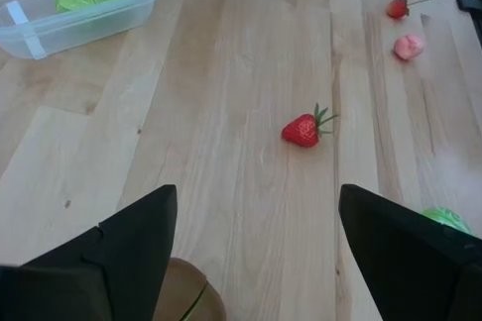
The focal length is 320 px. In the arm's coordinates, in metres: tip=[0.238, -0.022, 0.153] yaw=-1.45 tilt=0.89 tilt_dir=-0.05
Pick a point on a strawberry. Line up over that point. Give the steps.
Strawberry: pixel (301, 133)
Where the gripper would land: (202, 274)
Gap right in the picture ≈ 0.083 m
Gap up in the picture ≈ 0.122 m
Picture right, in the arm's axes = (cos(yaw), sin(yaw)) = (cos(-1.45), sin(-1.45)) = (0.121, -0.993)
Picture up, in the arm's axes = (-sin(yaw), cos(yaw)) = (0.993, 0.121)
Move = gap right × picture right + gap up × picture up = 0.083 × (0.121, -0.993) + 0.122 × (0.993, 0.121) = (0.131, -0.068) m
New position = tip + move = (0.238, -0.022) + (0.131, -0.068) = (0.369, -0.090) m
Length of the move = √(0.131² + (-0.068)²) = 0.148 m
Lined up before the move (within 0.02 m)? 0.148 ≥ 0.02, so no
